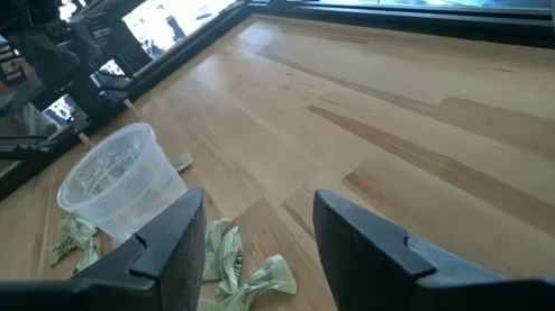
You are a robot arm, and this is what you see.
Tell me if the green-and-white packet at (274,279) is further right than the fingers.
yep
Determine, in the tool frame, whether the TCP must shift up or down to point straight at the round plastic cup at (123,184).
down
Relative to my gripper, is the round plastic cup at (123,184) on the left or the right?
left
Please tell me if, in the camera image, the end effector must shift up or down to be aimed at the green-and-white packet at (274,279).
down
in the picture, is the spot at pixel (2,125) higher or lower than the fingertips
higher
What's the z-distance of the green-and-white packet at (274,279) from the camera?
about 0.24 meters
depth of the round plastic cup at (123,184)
about 0.28 meters
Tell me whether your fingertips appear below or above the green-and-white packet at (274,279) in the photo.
above
